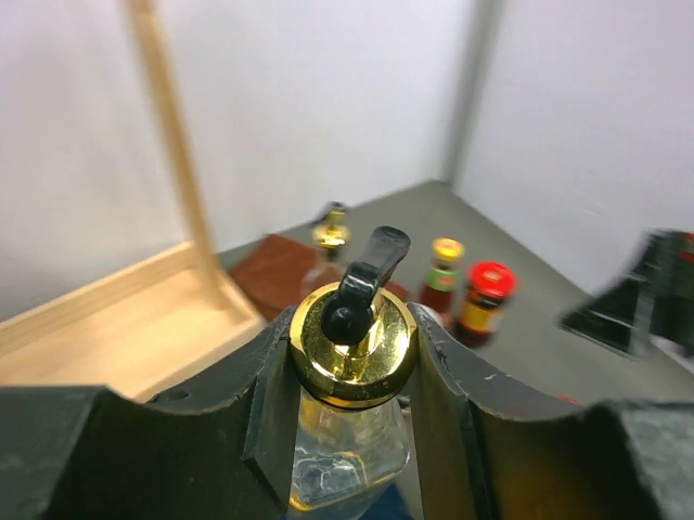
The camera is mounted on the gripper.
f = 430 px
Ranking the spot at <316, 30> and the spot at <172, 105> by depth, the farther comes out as the spot at <316, 30>.
